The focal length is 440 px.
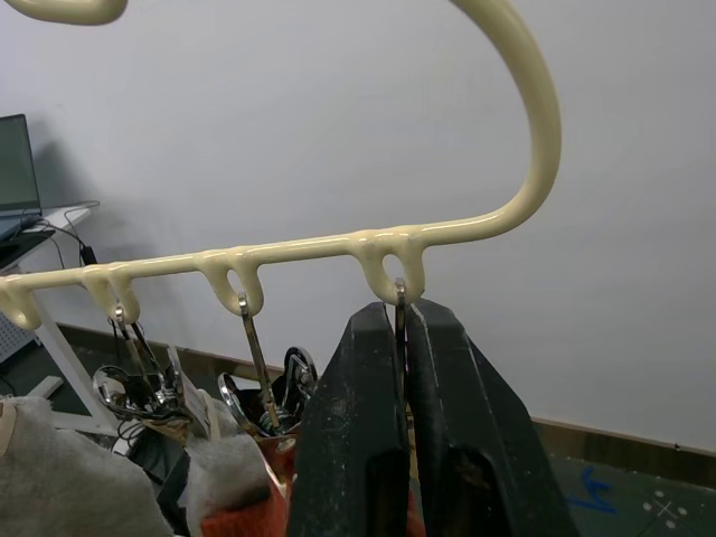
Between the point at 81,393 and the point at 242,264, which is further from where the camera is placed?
the point at 81,393

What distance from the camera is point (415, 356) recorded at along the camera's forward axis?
8.0 cm

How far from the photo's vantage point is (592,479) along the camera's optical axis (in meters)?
0.89

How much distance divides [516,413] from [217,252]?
81mm

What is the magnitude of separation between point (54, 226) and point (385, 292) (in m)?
1.07

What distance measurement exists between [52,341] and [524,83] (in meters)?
1.20

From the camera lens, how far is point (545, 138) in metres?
0.08

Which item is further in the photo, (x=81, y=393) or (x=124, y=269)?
(x=81, y=393)

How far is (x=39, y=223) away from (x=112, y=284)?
1.05 metres

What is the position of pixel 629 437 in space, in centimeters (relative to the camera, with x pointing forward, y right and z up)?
(86.1, 54.1, -34.5)

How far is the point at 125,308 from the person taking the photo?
4.54 inches

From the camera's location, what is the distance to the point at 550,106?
73 millimetres

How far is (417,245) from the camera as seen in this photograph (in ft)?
0.33

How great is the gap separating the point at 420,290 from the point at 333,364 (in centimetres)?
3.4

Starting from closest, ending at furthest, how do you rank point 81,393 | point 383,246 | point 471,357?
point 471,357, point 383,246, point 81,393

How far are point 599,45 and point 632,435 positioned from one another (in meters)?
0.74

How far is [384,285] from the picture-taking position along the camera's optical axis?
0.324 ft

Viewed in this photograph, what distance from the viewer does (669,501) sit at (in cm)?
84.3

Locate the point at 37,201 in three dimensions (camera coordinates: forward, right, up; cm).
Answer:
(95.5, -70.9, 13.9)

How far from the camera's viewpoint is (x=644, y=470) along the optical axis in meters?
0.88

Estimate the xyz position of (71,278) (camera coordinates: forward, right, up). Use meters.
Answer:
(0.121, -0.080, -0.004)

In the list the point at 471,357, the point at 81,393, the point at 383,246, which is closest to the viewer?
the point at 471,357

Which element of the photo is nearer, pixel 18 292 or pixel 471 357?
pixel 471 357
